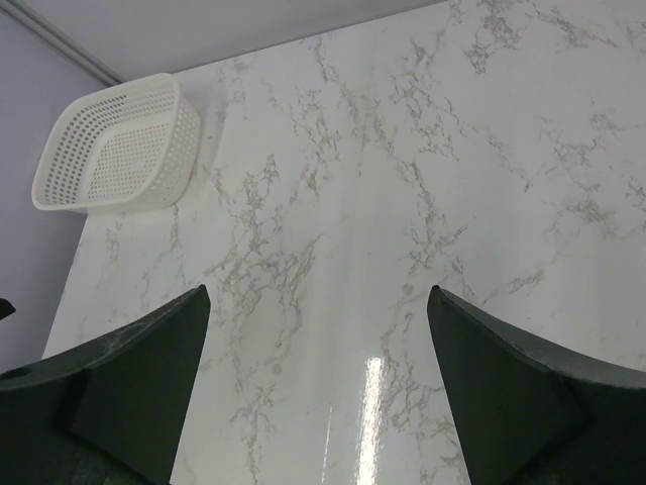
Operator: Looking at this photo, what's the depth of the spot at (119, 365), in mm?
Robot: 86
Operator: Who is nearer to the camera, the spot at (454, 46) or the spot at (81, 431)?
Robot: spot at (81, 431)
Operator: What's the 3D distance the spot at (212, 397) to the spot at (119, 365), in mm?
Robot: 492
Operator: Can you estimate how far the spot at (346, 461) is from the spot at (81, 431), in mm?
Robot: 419
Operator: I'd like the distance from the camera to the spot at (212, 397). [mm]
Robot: 532
